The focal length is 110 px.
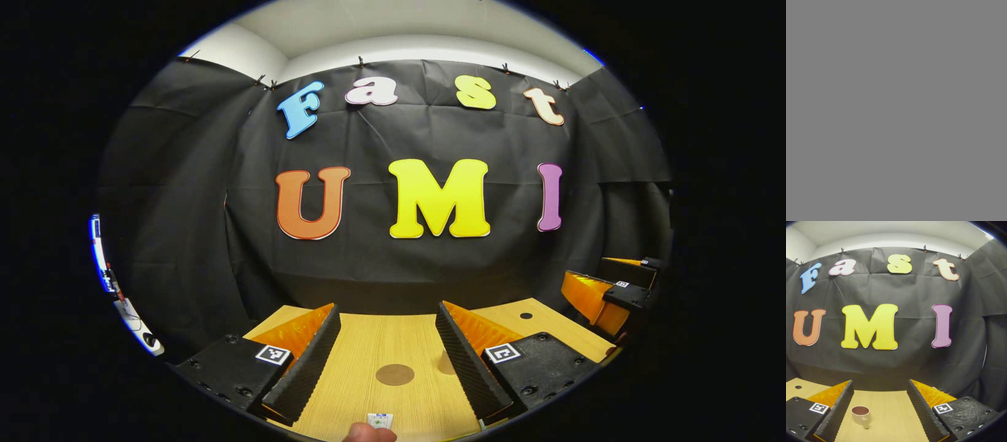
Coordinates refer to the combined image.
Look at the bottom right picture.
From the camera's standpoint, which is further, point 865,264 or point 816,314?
point 865,264

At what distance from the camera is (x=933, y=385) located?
2.217 feet

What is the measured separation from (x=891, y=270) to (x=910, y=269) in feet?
0.474

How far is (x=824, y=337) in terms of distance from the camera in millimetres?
592

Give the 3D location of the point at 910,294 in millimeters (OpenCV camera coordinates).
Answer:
(97, -275, 673)

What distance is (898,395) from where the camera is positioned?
0.594m

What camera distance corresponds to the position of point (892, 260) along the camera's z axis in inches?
27.44

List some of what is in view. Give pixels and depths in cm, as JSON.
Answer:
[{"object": "cup", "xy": [860, 415], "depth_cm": 28.4}]

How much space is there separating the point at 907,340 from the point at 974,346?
1.713 ft

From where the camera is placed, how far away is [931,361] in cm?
64.8

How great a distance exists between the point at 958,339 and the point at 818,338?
0.937m

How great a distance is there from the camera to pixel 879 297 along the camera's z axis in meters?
0.657

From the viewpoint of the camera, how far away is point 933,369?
0.654 m

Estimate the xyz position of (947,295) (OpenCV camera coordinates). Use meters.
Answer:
(0.369, -0.289, 0.677)

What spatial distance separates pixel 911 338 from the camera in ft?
2.098

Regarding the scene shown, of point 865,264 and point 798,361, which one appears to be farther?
point 865,264

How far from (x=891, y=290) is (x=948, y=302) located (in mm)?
401
